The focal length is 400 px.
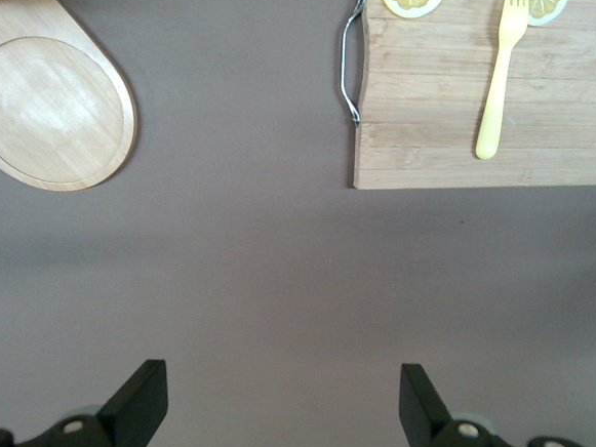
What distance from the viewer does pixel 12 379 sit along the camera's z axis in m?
0.423

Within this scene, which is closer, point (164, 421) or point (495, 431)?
point (164, 421)

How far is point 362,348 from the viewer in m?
0.467

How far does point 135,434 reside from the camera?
12.5 cm

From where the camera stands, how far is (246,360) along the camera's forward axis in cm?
45.2

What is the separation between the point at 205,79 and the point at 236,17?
5.9 cm

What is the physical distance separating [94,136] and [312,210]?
21.2 centimetres

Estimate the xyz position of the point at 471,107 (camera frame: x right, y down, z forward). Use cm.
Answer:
(16.9, -11.4, 38.5)

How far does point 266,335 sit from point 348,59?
0.300 metres

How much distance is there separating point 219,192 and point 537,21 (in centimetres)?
34.0

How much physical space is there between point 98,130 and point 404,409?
339 millimetres

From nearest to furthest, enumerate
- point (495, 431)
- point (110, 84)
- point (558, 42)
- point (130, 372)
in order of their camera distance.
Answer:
point (110, 84) → point (558, 42) → point (130, 372) → point (495, 431)

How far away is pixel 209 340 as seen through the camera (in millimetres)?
439

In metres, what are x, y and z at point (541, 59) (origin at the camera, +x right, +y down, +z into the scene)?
(0.236, -0.159, 0.381)

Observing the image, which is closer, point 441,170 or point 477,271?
point 441,170

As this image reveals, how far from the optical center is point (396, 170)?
0.393 m

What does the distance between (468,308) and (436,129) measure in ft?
0.732

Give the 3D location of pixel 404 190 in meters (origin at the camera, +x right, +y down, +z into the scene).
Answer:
(0.113, -0.035, 0.418)

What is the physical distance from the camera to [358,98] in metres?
0.382

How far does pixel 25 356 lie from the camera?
41.7 centimetres

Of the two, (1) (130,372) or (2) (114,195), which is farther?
(1) (130,372)

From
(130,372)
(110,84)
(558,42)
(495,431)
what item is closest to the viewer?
(110,84)

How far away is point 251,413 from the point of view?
1.555ft
